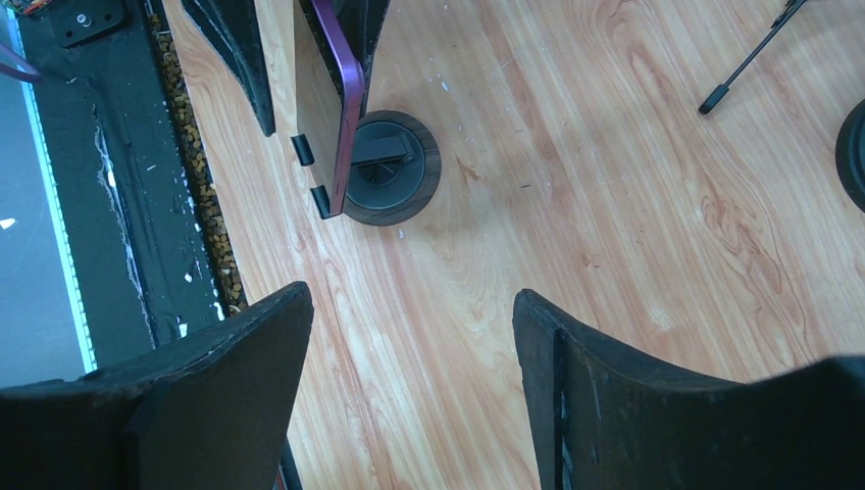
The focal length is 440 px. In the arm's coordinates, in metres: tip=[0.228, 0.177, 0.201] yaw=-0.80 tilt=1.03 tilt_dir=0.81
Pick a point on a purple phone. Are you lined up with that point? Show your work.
Purple phone: pixel (328, 70)
Where the gripper would land if it went straight down: (442, 302)
Gap right in the picture ≈ -0.037 m
Gap up in the picture ≈ 0.096 m
Picture right, in the arm's axes = (cos(yaw), sin(yaw)) = (cos(-0.80), sin(-0.80)) = (0.697, -0.717)
Picture up, in the arm's axes = (-sin(yaw), cos(yaw)) = (0.717, 0.697)
Move = gap right * picture right + gap up * picture up = -0.037 * (0.697, -0.717) + 0.096 * (0.717, 0.697) = (0.043, 0.093) m
New position = tip + move = (0.228, 0.177) + (0.043, 0.093) = (0.271, 0.270) m
Length of the move = sqrt(0.043^2 + 0.093^2) = 0.102 m
Lined up (within 0.02 m)? 0.102 >= 0.02, so no
